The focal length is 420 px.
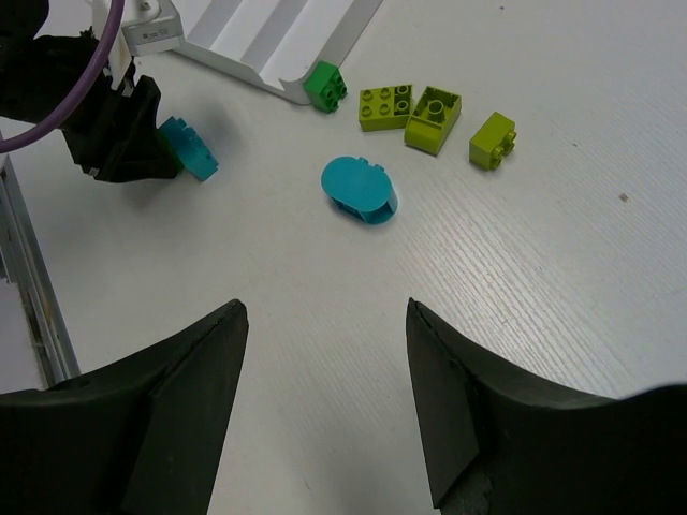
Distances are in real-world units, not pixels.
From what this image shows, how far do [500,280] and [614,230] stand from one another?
9.0cm

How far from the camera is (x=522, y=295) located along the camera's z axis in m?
0.316

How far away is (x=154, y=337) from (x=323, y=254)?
0.183 meters

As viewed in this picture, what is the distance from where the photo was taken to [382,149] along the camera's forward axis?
380 mm

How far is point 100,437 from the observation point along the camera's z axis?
0.060 meters

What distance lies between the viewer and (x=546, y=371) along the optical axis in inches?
11.75

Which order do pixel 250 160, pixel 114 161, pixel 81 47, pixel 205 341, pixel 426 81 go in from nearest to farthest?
pixel 205 341 < pixel 81 47 < pixel 114 161 < pixel 426 81 < pixel 250 160

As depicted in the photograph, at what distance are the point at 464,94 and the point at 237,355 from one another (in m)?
0.327

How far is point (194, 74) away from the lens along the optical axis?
47.1 cm

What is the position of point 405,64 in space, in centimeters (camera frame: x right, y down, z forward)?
(5.8, -18.9, 39.6)

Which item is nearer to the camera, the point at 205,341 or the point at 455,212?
the point at 205,341

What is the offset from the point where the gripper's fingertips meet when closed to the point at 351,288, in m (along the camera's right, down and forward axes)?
(0.013, 0.004, 0.206)

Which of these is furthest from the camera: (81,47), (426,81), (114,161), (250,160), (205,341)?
(250,160)

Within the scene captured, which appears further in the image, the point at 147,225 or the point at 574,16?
the point at 147,225

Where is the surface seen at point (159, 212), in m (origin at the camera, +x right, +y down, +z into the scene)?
(-0.192, -0.053, 0.435)

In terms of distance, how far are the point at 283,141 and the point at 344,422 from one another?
0.266 meters

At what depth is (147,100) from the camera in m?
0.336

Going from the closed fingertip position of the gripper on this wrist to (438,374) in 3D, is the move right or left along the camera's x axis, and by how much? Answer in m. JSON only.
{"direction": "right", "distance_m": 0.029}

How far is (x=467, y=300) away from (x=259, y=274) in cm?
18.3

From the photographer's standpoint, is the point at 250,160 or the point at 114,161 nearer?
the point at 114,161

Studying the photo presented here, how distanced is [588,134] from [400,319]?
21.0 cm

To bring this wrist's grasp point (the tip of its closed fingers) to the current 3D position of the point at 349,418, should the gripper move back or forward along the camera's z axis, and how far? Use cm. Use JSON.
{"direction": "forward", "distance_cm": 17.9}

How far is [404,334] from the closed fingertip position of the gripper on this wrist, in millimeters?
196

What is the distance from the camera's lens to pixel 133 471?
7.0 cm

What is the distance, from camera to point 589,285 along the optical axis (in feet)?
1.000

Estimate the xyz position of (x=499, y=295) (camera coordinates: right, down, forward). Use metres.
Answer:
(0.119, 0.024, 0.321)

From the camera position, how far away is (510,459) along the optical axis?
0.198ft
